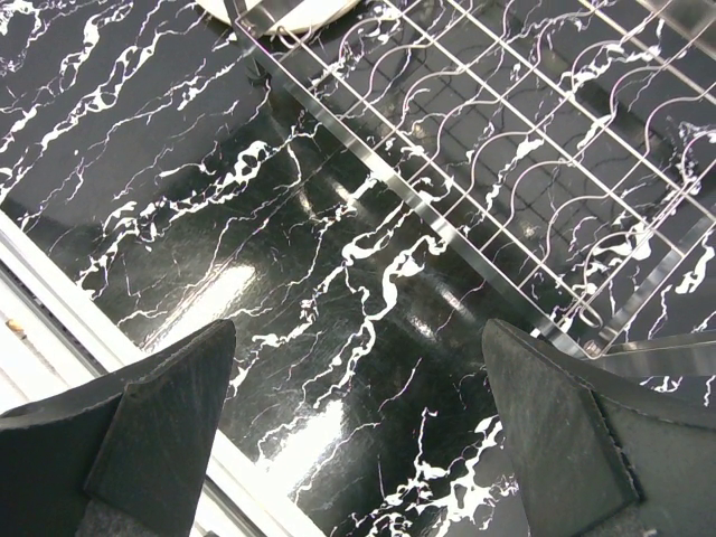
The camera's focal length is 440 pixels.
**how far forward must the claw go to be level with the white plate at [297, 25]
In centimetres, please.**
36.8 cm

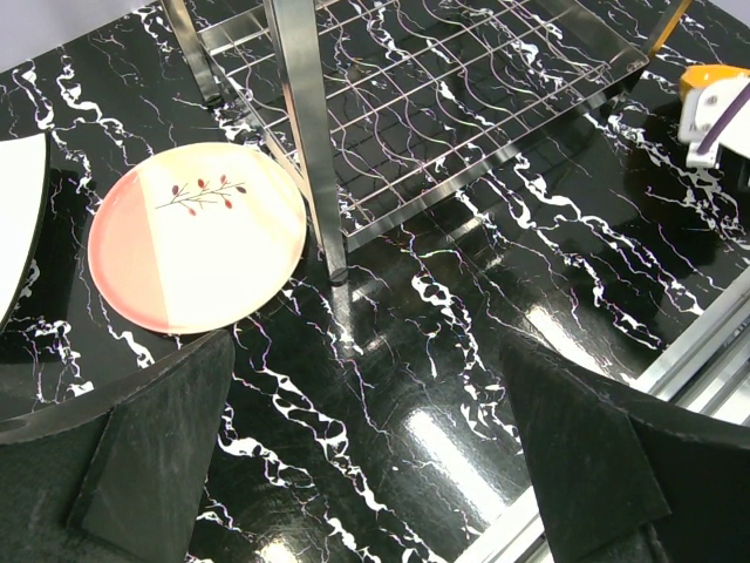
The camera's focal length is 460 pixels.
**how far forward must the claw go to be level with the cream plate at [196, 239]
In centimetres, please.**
24.0 cm

